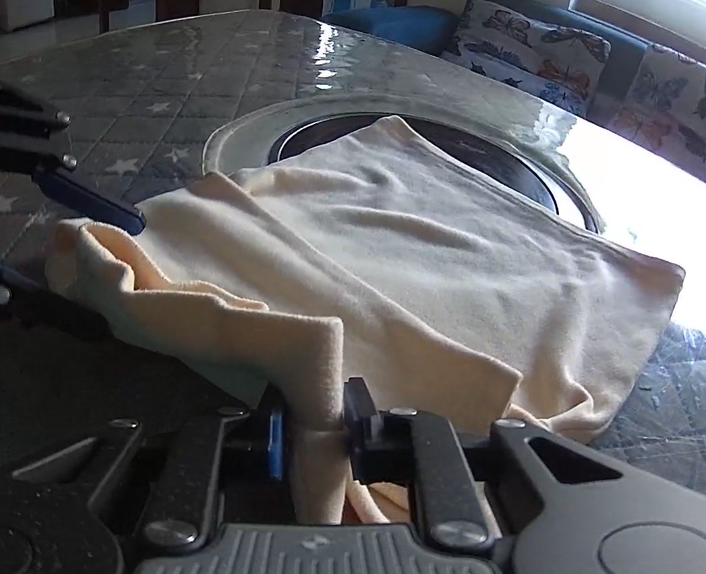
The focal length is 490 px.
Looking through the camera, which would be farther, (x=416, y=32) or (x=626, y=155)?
(x=416, y=32)

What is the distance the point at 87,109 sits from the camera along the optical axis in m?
0.407

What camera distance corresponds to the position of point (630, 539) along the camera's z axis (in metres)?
0.052

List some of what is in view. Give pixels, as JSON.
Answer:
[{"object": "round recessed ring", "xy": [546, 183]}]

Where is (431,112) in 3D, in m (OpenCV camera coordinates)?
(0.085, -0.183, 0.494)

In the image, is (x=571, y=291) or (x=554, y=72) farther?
(x=554, y=72)

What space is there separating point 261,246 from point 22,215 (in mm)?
175

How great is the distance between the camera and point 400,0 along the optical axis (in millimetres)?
2135

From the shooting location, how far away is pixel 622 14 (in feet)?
5.654

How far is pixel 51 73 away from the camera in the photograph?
1.612ft

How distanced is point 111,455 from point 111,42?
725mm

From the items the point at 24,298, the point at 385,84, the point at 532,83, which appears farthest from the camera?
the point at 532,83

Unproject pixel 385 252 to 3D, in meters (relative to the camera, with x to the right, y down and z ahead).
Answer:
(0.019, -0.020, 0.289)

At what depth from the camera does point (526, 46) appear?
1652 millimetres

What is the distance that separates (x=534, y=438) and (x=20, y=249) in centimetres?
28.8

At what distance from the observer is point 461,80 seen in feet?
2.000

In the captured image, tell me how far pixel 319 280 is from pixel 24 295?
0.444 feet

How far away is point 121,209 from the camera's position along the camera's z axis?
21.8cm
